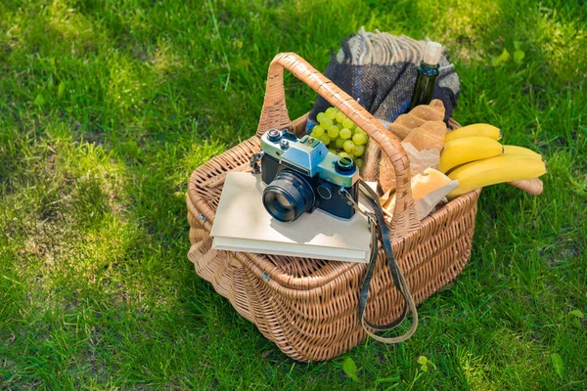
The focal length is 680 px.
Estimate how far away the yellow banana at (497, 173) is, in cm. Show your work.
Edges: (449, 193), (546, 170)
True size ≈ 33.4 cm
Size in pixels = sqrt((546 - 449)^2 + (193 - 170)^2) = 100 px
Depth = focal length * true size / size in pixels = 680 * 33.4 / 100 = 227.1 cm
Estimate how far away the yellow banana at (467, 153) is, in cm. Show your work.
Edges: (438, 168), (502, 146)
True size ≈ 23.1 cm
Size in pixels = sqrt((502 - 438)^2 + (168 - 146)^2) = 68 px
Depth = focal length * true size / size in pixels = 680 * 23.1 / 68 = 231.0 cm
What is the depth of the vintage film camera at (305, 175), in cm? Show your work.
Edges: (253, 168), (358, 168)
True size ≈ 30.9 cm
Size in pixels = 358 - 253 = 105 px
Depth = focal length * true size / size in pixels = 680 * 30.9 / 105 = 200.1 cm
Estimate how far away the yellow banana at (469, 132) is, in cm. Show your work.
Edges: (446, 134), (501, 133)
True size ≈ 19.5 cm
Size in pixels = sqrt((501 - 446)^2 + (134 - 133)^2) = 55 px
Depth = focal length * true size / size in pixels = 680 * 19.5 / 55 = 241.1 cm
